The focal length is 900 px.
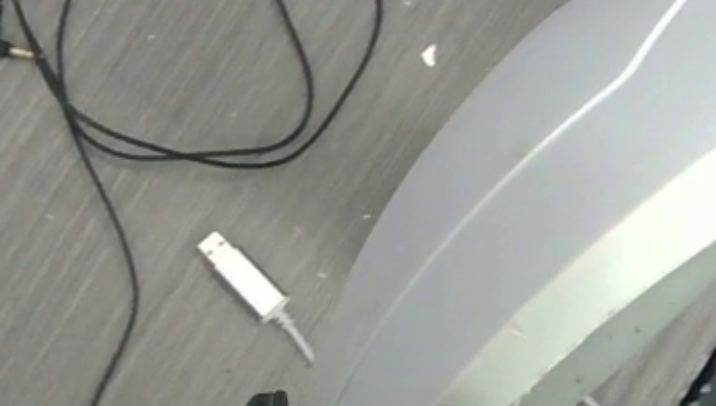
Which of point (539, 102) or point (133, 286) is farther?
point (133, 286)

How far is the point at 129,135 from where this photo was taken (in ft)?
1.379

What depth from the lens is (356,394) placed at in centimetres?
8.3

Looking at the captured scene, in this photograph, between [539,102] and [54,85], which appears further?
[54,85]

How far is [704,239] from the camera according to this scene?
0.220 feet

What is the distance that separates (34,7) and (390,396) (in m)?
0.395

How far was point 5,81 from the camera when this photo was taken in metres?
0.419

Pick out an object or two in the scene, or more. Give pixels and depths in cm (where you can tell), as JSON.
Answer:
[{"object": "black cable", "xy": [284, 34]}, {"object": "USB plug", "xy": [245, 274], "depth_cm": 40.9}]

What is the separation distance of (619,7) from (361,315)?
40mm

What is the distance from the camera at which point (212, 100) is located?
426 mm

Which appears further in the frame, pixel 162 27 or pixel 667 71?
pixel 162 27

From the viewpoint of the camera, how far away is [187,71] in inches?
16.84

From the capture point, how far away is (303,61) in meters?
0.432

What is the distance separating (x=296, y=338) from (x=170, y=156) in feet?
0.334

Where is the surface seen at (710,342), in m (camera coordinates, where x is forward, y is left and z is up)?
(0.428, -0.169, -0.067)

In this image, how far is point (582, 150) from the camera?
77 mm

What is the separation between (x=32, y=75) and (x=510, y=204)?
38.4 centimetres

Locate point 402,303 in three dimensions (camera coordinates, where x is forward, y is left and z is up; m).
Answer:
(0.084, -0.004, -0.010)
